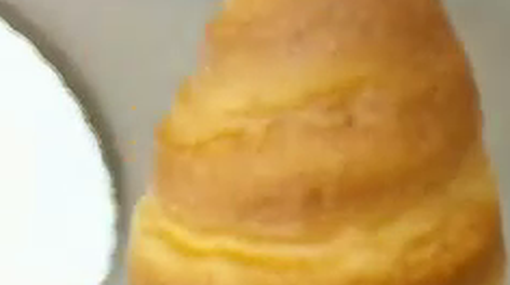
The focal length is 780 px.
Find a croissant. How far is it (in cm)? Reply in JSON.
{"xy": [318, 253], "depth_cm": 9.5}
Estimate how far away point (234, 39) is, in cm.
10.0
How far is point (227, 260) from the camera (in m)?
0.098
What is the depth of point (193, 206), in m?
0.101
